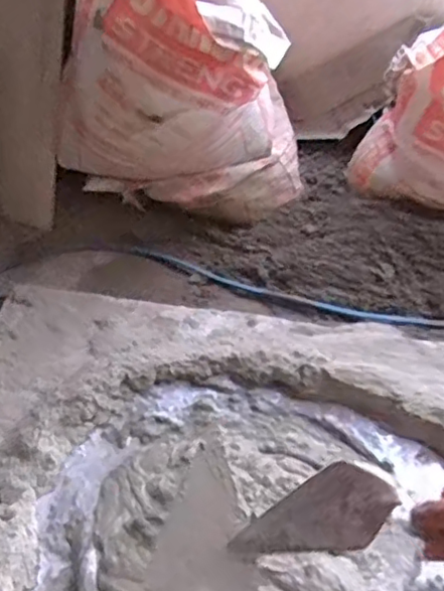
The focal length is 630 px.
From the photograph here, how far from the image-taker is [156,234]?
42.11 inches

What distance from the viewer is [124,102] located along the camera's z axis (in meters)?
0.884

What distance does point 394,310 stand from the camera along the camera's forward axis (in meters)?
0.943

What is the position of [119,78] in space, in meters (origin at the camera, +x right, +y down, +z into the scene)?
(-0.143, -0.301, 0.869)

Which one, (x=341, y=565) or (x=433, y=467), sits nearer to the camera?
(x=341, y=565)

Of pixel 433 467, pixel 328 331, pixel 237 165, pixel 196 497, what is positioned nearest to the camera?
pixel 196 497

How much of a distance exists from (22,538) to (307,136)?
0.829 m

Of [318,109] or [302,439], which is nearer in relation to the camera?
[302,439]

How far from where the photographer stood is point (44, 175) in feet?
3.446

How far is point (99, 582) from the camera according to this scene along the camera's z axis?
2.198ft

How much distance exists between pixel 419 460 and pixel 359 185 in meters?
0.486

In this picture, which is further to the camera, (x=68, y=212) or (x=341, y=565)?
(x=68, y=212)

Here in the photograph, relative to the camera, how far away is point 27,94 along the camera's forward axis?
0.999 meters

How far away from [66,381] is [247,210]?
1.331 ft

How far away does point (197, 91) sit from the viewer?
34.05 inches

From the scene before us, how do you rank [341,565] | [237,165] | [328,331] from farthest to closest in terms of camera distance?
1. [237,165]
2. [328,331]
3. [341,565]

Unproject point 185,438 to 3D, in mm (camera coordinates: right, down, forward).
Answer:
(-47, 182, 802)

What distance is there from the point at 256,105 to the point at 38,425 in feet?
1.857

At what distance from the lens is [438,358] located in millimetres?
876

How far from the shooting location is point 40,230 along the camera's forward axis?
1066mm

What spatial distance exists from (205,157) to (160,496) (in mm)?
500

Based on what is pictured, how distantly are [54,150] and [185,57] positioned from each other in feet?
0.975

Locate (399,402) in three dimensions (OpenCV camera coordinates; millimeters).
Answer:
(217, 132, 792)
